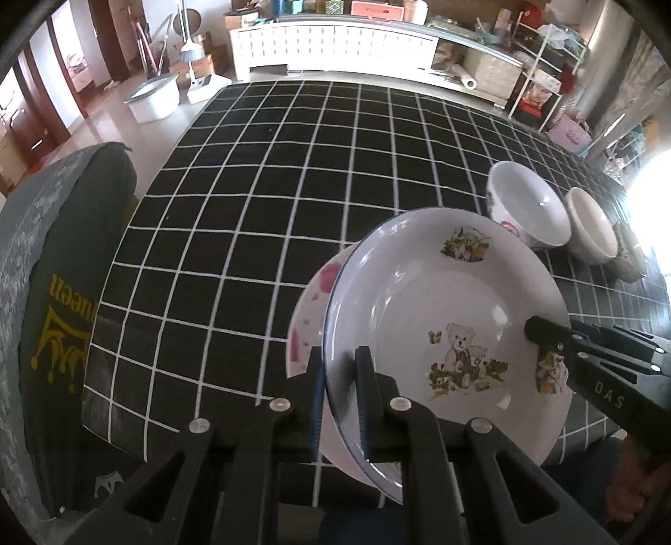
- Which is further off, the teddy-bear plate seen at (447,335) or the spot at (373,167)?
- the spot at (373,167)
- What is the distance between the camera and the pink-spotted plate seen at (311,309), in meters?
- 0.165 m
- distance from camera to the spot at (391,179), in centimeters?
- 27.7 cm
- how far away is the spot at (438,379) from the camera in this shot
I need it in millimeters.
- 141 mm
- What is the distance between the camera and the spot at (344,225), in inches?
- 9.7 in
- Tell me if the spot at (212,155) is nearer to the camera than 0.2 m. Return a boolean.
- false
